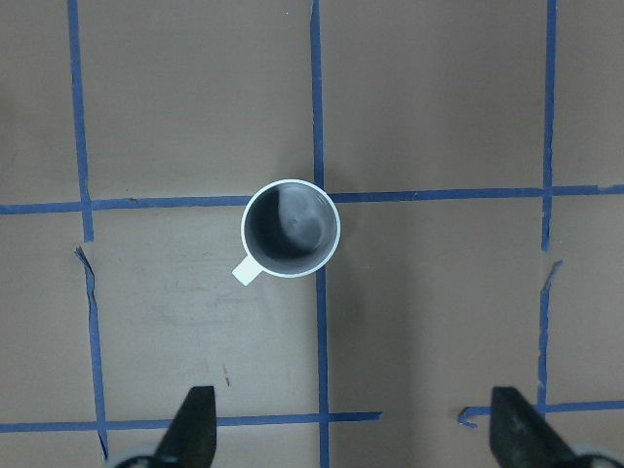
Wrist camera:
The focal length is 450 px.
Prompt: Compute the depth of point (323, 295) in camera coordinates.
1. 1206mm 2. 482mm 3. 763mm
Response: 2

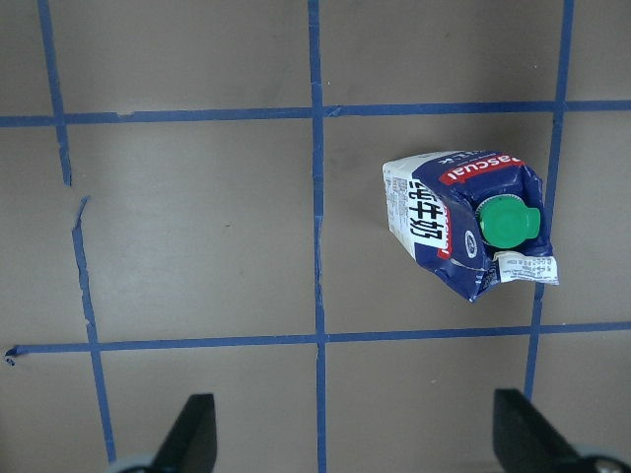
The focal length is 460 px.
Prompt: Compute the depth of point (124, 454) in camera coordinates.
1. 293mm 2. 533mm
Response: 2

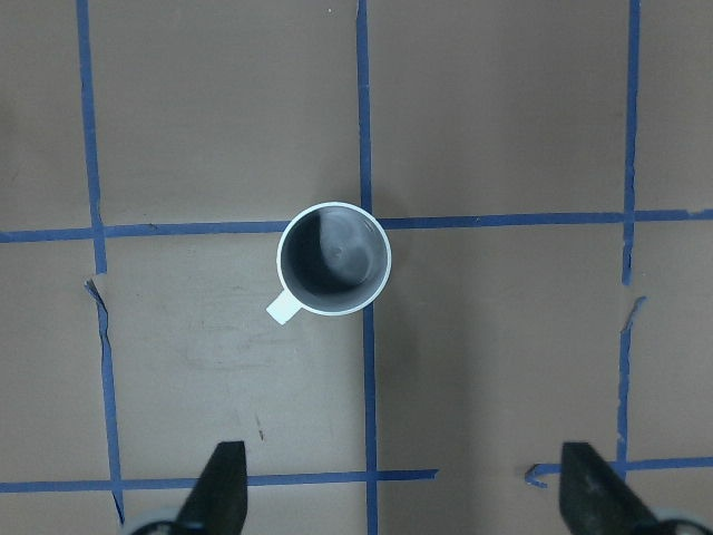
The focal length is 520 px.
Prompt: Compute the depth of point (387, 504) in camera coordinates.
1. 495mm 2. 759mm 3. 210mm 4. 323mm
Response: 1

